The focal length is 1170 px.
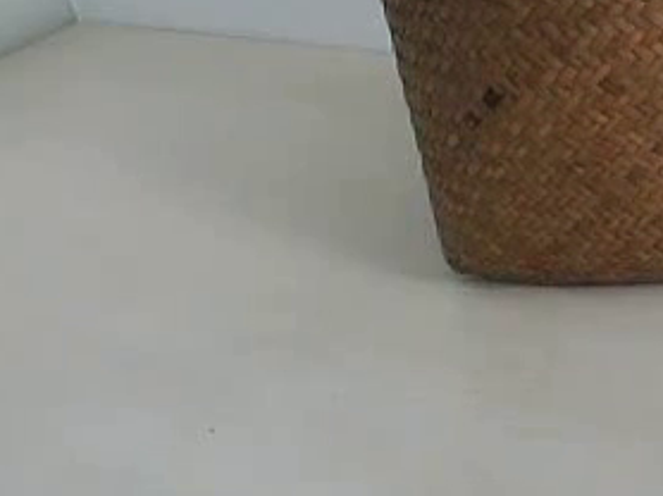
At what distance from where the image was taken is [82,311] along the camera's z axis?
0.656 meters

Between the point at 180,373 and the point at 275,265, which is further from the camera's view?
the point at 275,265

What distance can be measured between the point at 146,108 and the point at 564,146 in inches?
19.79

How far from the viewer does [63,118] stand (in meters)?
0.961

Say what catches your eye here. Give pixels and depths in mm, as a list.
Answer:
- basket (604, 34): 469 mm

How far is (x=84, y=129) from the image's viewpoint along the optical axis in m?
0.926

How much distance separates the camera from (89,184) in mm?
818

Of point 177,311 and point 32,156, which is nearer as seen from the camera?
point 177,311

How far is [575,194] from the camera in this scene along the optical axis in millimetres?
515

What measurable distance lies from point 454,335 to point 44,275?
10.82 inches

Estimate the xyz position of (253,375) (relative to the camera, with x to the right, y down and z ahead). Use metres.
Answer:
(-0.036, 0.060, 0.556)

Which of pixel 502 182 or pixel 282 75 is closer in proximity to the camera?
pixel 502 182

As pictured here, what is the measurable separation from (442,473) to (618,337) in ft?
0.365

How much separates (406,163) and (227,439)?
0.278 metres

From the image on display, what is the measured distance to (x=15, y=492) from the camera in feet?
1.696

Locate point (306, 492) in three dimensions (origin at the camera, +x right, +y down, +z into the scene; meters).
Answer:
(-0.010, 0.098, 0.469)

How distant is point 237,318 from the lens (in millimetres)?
608

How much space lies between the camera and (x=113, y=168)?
84.1cm
